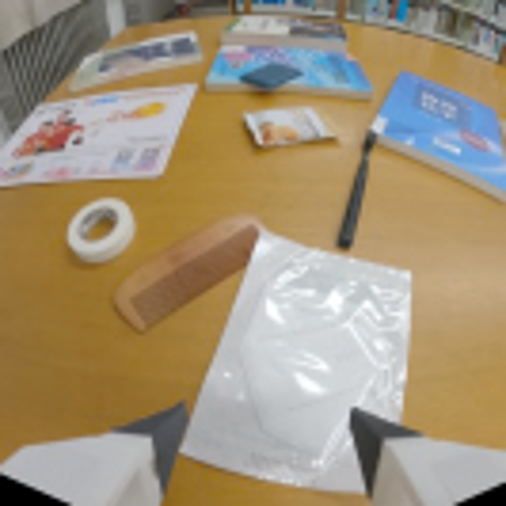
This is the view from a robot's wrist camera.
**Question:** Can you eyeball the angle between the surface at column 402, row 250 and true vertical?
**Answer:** approx. 90 degrees

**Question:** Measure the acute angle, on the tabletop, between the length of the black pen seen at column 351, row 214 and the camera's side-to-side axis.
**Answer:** approx. 69 degrees

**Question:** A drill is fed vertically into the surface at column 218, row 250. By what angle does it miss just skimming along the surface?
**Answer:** approx. 83 degrees

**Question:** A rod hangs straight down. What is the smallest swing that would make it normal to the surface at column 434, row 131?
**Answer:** approx. 1 degree

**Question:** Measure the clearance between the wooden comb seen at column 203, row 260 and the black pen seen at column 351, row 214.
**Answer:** approx. 6.9 cm

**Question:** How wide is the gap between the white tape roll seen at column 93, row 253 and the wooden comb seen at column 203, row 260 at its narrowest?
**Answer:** approx. 3.1 cm

